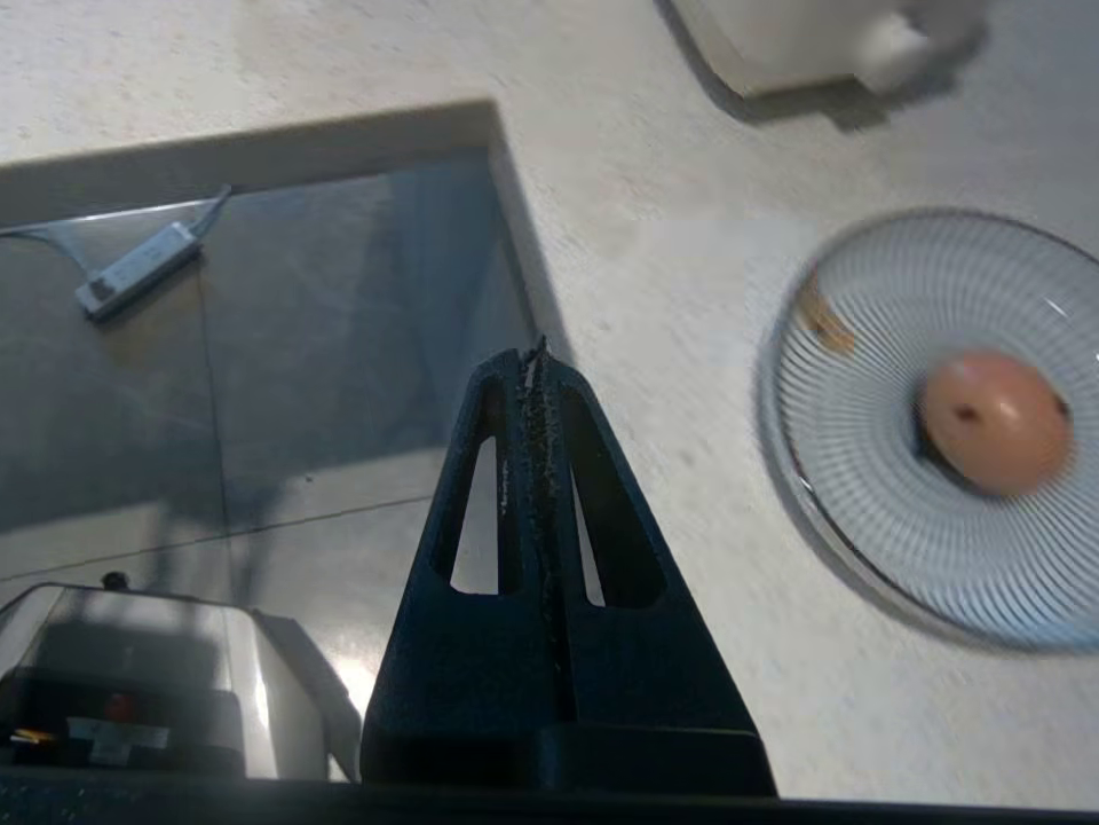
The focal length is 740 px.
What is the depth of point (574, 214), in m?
0.347
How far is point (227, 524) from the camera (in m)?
1.139
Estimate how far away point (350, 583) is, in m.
1.117
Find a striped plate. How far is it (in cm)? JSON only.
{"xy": [876, 481], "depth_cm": 29.9}
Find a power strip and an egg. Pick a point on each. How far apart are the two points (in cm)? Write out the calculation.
Power strip: at (136, 266), depth ≈ 125.6 cm
Egg: at (993, 421), depth ≈ 27.4 cm
Gap in the image plane ≈ 78.2 cm
Depth gap = 125.6 − 27.4 = 98.2 cm
Straight-line distance = √(gap in the image plane² + depth gap²) = √(78.2² + 98.2²) = 125.5 cm
